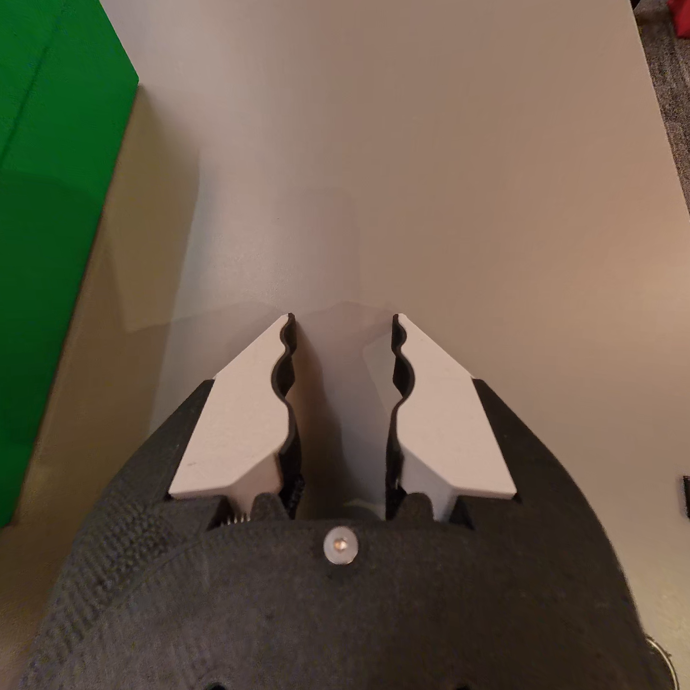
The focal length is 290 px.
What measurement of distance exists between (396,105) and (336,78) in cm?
4.5

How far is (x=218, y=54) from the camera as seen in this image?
199 mm

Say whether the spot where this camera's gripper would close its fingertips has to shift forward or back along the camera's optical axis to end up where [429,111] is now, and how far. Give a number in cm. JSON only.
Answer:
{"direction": "forward", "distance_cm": 3.3}

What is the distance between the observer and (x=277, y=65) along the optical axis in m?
0.196

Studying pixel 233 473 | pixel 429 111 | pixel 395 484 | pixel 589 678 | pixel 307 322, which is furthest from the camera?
pixel 429 111

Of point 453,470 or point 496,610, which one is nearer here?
point 496,610

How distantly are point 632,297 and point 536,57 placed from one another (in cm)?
17.4

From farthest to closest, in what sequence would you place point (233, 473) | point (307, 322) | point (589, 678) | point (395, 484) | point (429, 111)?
point (429, 111) → point (307, 322) → point (395, 484) → point (233, 473) → point (589, 678)

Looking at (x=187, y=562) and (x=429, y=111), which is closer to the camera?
(x=187, y=562)

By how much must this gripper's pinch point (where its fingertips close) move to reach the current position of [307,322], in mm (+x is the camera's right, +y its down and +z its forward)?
(-20, 3, 1)

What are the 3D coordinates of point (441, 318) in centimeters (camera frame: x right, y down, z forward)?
(5.1, -1.4, 15.3)

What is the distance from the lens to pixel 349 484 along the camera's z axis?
0.135 metres

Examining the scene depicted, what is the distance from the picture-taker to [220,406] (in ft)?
0.266

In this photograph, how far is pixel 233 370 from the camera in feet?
0.311

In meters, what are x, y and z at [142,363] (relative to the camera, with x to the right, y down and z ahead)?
(-0.105, 0.010, 0.149)

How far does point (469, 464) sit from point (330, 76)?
0.246 metres

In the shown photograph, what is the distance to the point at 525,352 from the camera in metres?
0.148

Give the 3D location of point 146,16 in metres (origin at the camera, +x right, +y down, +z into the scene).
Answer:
(-0.142, -0.236, 0.208)

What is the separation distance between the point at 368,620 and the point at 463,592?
0.049ft

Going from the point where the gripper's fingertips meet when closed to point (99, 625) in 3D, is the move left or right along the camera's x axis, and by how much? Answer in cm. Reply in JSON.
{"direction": "left", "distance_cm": 3.6}

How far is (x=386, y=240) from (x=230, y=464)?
0.140 metres

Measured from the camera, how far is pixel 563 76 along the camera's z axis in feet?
0.623

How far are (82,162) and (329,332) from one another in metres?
0.158

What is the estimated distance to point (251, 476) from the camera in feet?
0.212

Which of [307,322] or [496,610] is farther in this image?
[307,322]

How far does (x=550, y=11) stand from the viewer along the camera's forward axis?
0.668 feet

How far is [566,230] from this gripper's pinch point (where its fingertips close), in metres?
0.135
